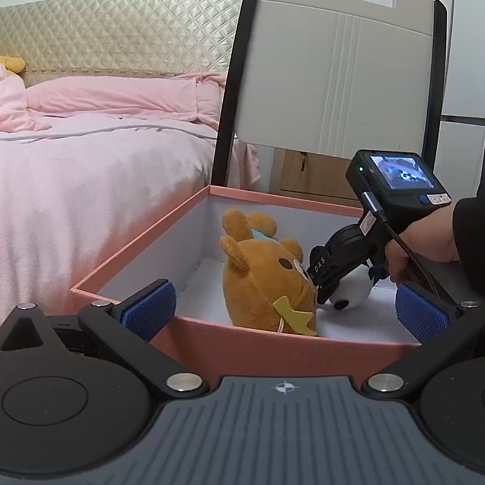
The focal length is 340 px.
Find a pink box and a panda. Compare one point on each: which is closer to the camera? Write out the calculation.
Pink box: at (269, 345), depth: about 14.7 cm
Panda: at (349, 292), depth: about 37.0 cm
Comparison: 14.7 < 37.0
Closer: pink box
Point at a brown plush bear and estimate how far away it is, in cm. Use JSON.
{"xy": [265, 274], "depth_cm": 28.1}
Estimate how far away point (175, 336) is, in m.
0.15
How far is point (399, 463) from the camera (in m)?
0.04
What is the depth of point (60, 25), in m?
1.05
